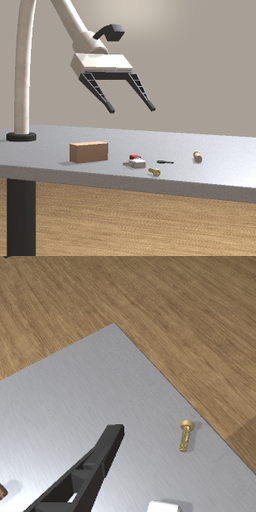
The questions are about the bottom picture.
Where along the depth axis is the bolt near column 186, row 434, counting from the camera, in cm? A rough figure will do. 29
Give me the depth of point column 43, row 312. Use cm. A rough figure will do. 178
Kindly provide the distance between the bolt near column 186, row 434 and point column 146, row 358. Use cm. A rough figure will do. 13
